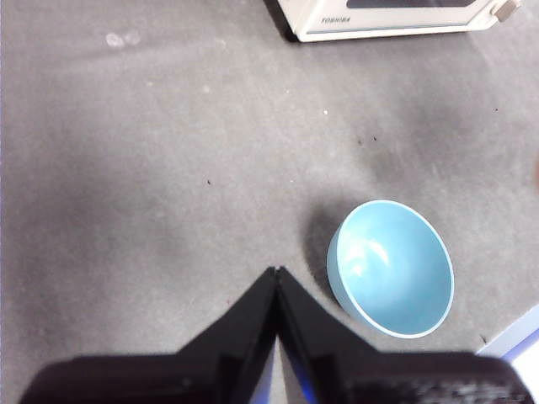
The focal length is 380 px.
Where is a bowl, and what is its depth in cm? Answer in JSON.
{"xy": [390, 269], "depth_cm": 38.5}
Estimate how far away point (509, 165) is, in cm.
53.6
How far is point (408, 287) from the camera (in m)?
0.373
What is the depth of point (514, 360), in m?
0.416
